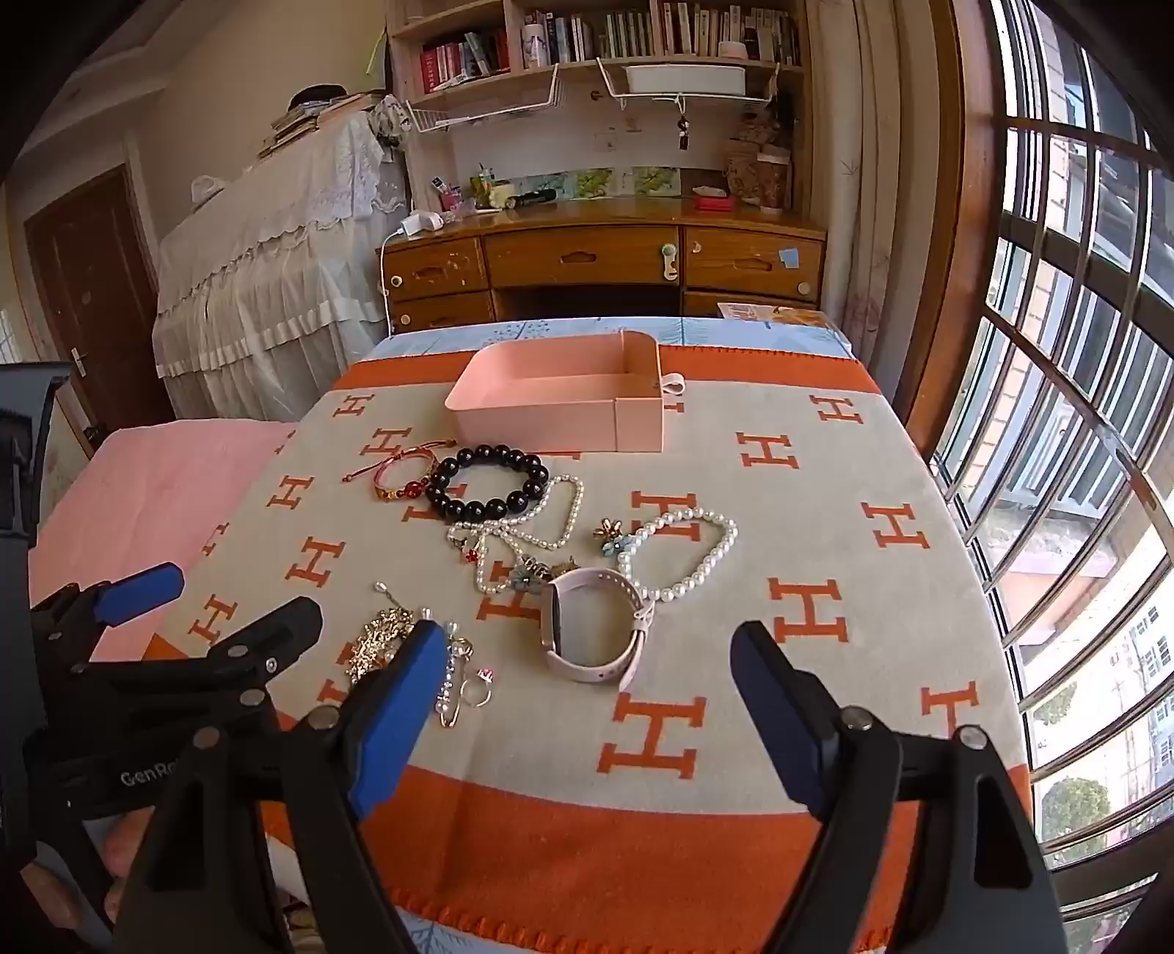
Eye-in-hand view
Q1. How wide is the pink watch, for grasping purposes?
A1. About 58 millimetres

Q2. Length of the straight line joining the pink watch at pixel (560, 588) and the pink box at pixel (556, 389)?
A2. About 241 millimetres

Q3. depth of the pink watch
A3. About 257 millimetres

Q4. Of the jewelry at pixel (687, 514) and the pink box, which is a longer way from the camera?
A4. The pink box

